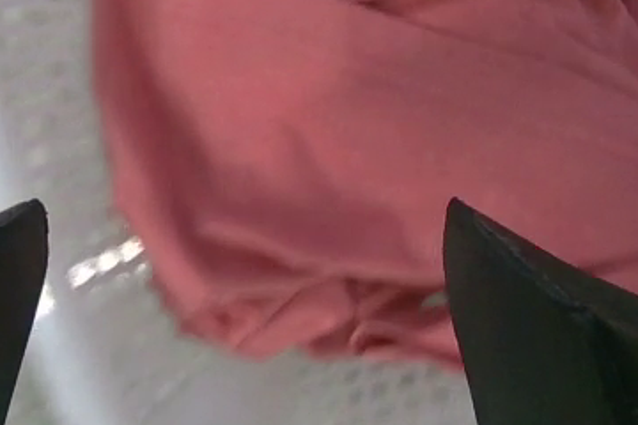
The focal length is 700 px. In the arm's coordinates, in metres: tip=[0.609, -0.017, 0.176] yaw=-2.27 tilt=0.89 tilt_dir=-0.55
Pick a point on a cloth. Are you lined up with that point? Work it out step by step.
Cloth: at (390, 29)
Going straight down, the gripper lands at: (304, 185)
Error right in the picture: about 0.030 m
Error up in the picture: about 0.055 m
Picture right, in the arm's axes = (cos(yaw), sin(yaw)) = (cos(-2.27), sin(-2.27)) = (-0.644, -0.765)
Picture up, in the arm's axes = (-sin(yaw), cos(yaw)) = (0.765, -0.644)
Move = error right * picture right + error up * picture up = 0.030 * (-0.644, -0.765) + 0.055 * (0.765, -0.644) = (0.023, -0.058) m
Goal = tip + move = (0.609, -0.017) + (0.023, -0.058) = (0.632, -0.075) m
Distance to move = sqrt(0.023^2 + (-0.058)^2) = 0.062 m
Lined up (within 0.02 m)? 0.062 >= 0.02, so no
